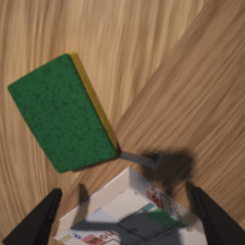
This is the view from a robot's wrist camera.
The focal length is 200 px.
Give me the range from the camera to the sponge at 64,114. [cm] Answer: 13.8 centimetres.
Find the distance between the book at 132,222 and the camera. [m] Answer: 0.180 metres.
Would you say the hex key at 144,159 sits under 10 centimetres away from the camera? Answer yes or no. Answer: No.
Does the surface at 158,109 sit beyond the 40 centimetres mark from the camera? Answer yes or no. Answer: No.
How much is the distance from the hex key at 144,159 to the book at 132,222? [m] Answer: 0.067 metres.
